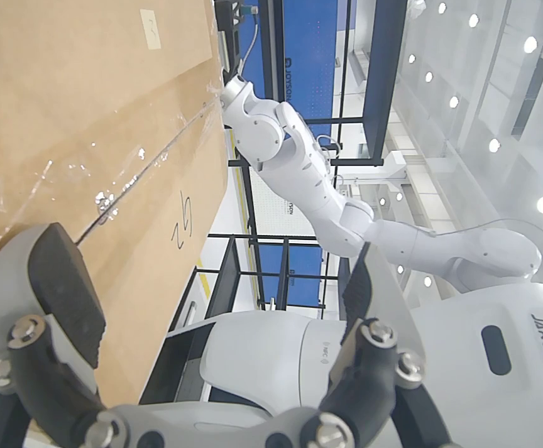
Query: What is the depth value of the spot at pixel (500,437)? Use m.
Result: 0.36
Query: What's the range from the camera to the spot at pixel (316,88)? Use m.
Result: 2.92
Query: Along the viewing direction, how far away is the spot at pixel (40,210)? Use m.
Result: 0.11
